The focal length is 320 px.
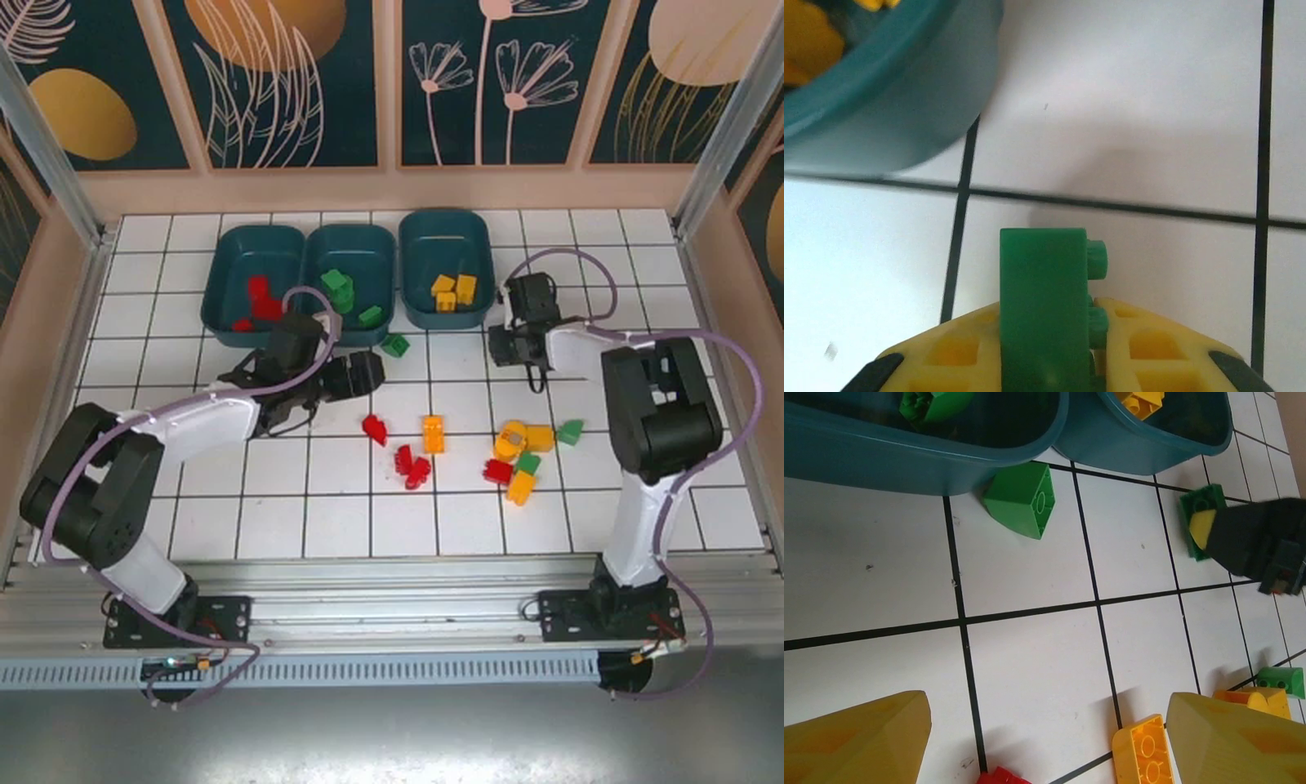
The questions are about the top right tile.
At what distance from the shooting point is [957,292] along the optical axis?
0.11 metres

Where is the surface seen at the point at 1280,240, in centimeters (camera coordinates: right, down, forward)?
(7.7, 1.3, 10.4)

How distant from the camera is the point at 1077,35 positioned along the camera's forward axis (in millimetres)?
115

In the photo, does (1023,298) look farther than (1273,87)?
No

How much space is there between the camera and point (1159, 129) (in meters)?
0.11

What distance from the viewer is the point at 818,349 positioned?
0.351 feet

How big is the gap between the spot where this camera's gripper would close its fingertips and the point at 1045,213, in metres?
0.03

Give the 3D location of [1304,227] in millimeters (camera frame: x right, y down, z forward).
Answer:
(85, 9, 104)

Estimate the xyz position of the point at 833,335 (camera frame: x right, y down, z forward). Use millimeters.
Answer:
(-71, 46, 107)

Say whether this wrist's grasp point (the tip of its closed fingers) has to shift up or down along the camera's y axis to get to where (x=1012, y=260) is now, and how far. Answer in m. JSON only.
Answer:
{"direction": "up", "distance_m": 0.022}

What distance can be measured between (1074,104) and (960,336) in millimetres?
81

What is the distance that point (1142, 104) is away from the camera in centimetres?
11.1

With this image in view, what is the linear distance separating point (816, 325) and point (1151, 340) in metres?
0.11

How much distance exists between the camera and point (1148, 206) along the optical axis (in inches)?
4.22

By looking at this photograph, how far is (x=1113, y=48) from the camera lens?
0.11 metres

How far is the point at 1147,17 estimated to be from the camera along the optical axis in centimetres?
11.5

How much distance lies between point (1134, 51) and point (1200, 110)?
3.1 centimetres

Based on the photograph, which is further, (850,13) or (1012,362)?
(850,13)

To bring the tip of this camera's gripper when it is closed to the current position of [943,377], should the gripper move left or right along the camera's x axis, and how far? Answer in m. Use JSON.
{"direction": "left", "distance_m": 0.020}

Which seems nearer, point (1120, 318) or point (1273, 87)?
point (1120, 318)

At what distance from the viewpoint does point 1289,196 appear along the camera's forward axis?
0.345 feet

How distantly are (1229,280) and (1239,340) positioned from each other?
0.02m

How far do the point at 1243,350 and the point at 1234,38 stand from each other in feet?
0.34

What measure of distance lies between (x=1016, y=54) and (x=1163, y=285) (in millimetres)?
94

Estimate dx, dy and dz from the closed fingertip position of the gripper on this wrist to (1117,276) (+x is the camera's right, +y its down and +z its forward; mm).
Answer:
(22, -9, 12)
